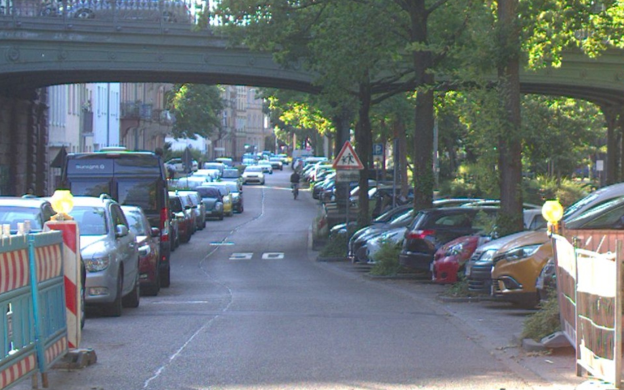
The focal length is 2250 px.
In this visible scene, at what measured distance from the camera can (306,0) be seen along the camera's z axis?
49.9 m

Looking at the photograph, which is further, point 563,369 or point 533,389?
point 563,369

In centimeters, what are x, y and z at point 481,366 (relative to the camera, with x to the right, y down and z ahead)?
(140, 141, 1863)

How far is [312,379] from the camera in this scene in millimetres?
16848

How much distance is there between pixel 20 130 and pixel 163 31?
5.18 metres

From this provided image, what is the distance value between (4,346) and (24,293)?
3.02 ft

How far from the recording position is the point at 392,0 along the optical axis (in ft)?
157

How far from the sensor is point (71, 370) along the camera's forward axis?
57.2ft

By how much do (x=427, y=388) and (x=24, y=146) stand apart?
52.8 meters

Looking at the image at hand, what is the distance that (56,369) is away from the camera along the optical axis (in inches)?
626

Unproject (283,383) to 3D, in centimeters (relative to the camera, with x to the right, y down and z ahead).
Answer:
(-21, 137, 1651)

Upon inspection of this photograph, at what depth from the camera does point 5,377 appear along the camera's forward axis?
45.1 feet

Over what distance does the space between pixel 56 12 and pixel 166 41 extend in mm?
10018

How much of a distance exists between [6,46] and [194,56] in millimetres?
6150

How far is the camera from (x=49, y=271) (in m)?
15.9

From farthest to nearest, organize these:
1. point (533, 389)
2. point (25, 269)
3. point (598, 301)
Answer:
1. point (598, 301)
2. point (533, 389)
3. point (25, 269)

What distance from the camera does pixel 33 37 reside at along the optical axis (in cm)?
6215

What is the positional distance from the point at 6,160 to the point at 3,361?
51.4 metres

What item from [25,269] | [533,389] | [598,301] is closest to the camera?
[25,269]

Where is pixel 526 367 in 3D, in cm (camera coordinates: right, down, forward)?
(179, 143, 1873)

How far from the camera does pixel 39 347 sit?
1525 centimetres

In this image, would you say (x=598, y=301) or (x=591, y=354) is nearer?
(x=598, y=301)
